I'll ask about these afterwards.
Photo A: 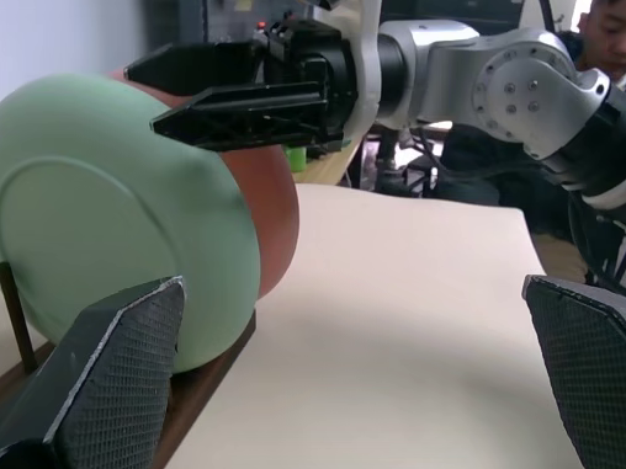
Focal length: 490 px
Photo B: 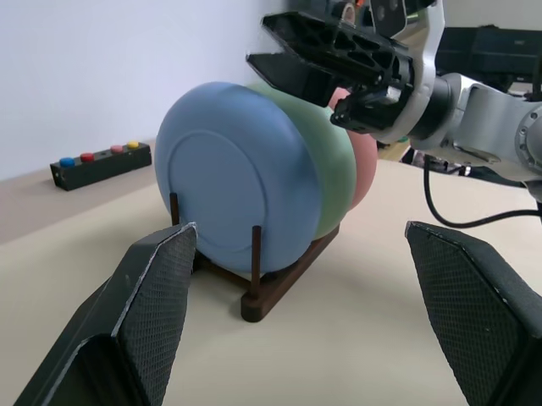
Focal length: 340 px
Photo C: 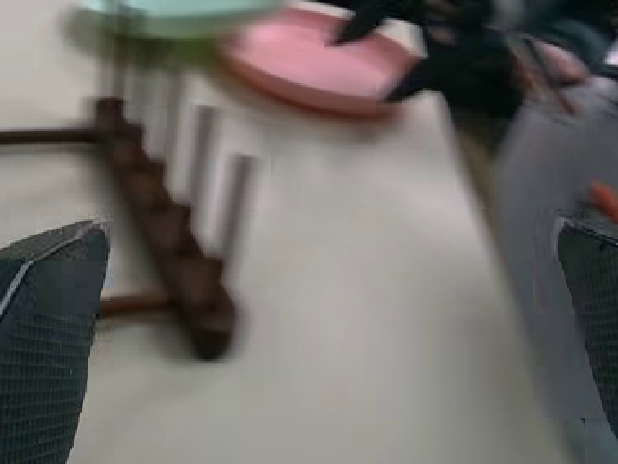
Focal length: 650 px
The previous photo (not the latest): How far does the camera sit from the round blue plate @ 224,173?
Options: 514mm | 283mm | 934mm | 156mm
283mm

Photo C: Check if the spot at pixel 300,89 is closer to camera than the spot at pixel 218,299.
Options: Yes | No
No

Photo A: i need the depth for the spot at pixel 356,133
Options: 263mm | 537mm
263mm

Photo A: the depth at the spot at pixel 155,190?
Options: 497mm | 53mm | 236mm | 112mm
236mm

